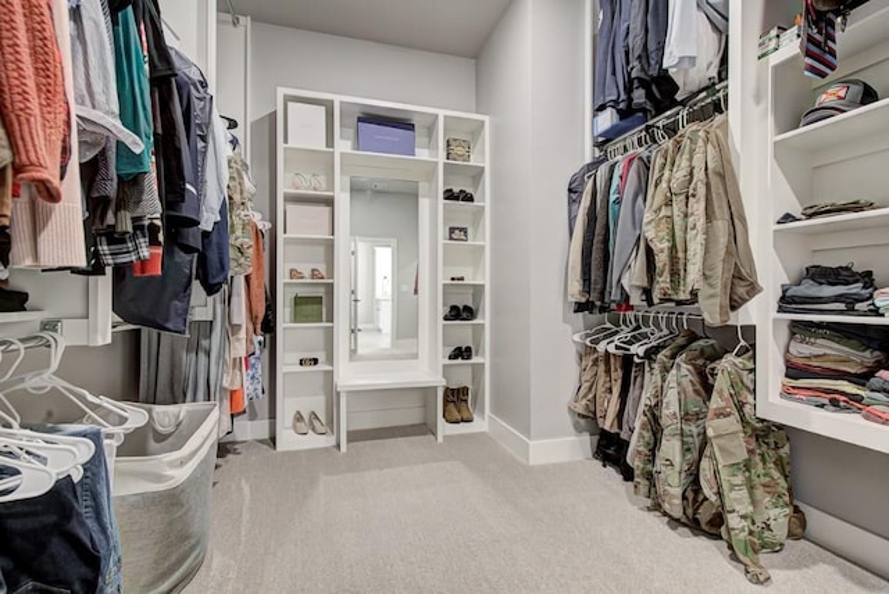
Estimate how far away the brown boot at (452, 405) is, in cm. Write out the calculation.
Endpoints: (452, 387), (451, 423)
True size ≈ 27.2 cm
Apparent size = √((452 - 451)² + (423 - 387)²) = 36 px
Focal length ≈ 430 px
Distance = focal length × true size / apparent size = 430 × 27.2 / 36 = 324.9 cm
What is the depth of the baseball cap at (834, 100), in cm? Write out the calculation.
Endpoints: (800, 119), (877, 92)
True size ≈ 29.4 cm
Apparent size = √((877 - 800)² + (119 - 92)²) = 82 px
Distance = focal length × true size / apparent size = 430 × 29.4 / 82 = 154.2 cm
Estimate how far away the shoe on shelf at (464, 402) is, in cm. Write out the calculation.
Endpoints: (461, 386), (467, 423)
True size ≈ 28.6 cm
Apparent size = √((467 - 461)² + (423 - 386)²) = 37 px
Distance = focal length × true size / apparent size = 430 × 28.6 / 37 = 332.4 cm
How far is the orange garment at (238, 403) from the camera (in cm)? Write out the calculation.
Endpoints: (236, 388), (238, 415)
True size ≈ 14.4 cm
Apparent size = √((238 - 236)² + (415 - 388)²) = 27 px
Distance = focal length × true size / apparent size = 430 × 14.4 / 27 = 229.3 cm
